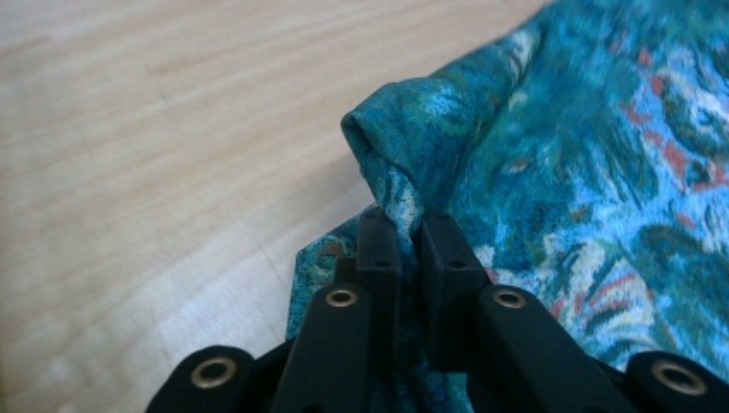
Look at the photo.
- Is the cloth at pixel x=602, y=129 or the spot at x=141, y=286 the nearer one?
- The spot at x=141, y=286
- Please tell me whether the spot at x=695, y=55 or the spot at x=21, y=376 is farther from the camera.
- The spot at x=695, y=55
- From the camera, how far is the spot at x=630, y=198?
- 11.3cm
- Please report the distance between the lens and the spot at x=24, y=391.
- 10.0cm
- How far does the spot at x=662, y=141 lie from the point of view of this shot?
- 13.3cm
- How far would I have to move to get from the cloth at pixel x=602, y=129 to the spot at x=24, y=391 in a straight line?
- 19.9cm
